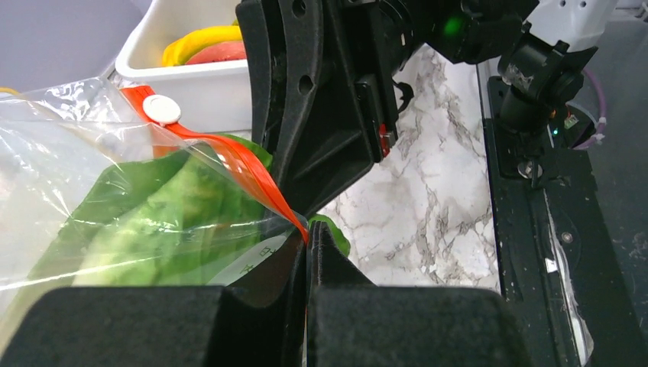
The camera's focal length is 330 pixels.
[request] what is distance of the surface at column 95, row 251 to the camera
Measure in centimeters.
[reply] around 13.5 centimeters
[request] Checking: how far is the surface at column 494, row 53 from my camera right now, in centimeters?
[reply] around 25.5 centimeters
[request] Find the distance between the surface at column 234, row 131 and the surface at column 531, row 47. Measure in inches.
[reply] around 16.5 inches
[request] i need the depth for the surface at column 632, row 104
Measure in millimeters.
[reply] around 479 millimeters
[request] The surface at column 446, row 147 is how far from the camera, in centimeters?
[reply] around 48.0 centimeters
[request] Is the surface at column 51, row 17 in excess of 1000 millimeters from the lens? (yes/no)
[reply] no
